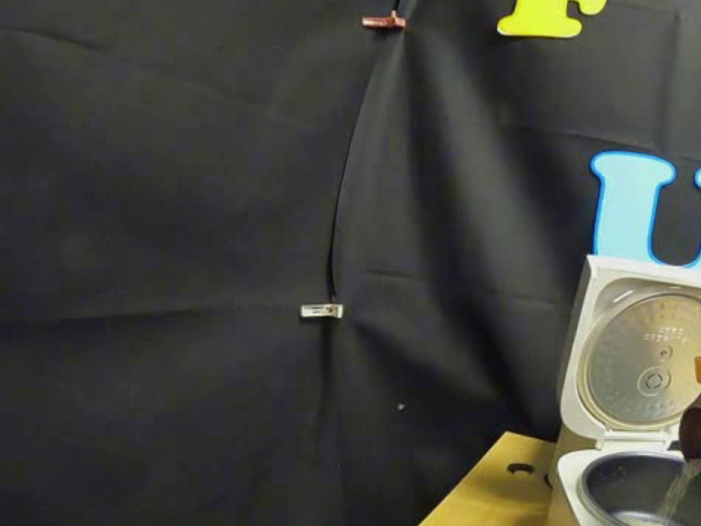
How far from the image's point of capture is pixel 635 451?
45.0 centimetres

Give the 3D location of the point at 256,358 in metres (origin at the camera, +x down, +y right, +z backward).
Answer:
(0.191, -0.184, -0.864)

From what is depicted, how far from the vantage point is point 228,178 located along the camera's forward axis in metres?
0.787

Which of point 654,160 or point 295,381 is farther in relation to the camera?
point 295,381

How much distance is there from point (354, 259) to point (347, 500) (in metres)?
0.627

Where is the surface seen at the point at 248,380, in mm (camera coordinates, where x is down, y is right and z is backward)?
(235, -200, -851)

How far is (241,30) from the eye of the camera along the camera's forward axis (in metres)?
0.734

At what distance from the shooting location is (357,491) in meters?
0.988

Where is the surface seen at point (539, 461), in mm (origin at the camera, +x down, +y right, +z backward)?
(401, 321, -717)

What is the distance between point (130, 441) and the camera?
64.7cm

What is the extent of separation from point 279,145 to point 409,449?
78.1cm

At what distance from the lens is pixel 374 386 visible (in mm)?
1007

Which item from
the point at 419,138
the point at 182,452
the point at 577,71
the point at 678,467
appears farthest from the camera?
the point at 419,138

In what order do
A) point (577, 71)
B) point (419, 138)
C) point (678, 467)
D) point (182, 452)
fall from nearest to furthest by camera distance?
point (678, 467), point (182, 452), point (577, 71), point (419, 138)

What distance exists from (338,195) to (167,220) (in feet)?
1.343

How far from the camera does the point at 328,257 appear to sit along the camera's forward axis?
1.002m

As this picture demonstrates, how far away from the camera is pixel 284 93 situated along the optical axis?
84.8cm

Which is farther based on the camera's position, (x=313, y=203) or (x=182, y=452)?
(x=313, y=203)

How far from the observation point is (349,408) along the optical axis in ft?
3.300

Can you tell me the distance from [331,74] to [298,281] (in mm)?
486

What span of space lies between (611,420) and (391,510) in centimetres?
72.3

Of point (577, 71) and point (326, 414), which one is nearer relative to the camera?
point (577, 71)

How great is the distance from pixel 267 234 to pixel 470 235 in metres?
0.393
